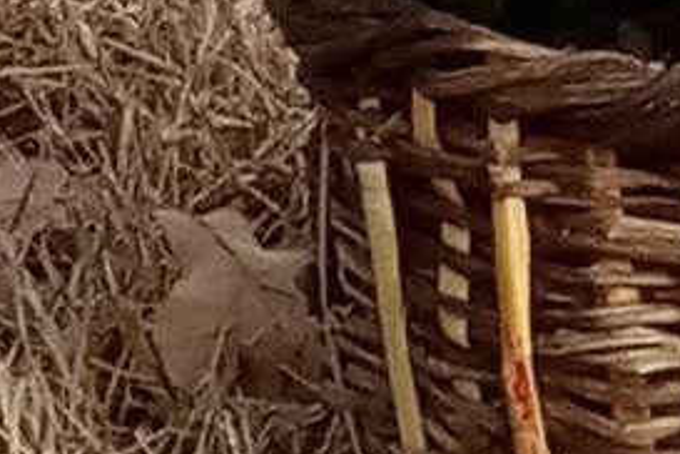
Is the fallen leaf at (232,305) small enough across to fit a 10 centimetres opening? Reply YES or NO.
YES.
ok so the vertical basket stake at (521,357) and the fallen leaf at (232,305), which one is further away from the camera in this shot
The fallen leaf.
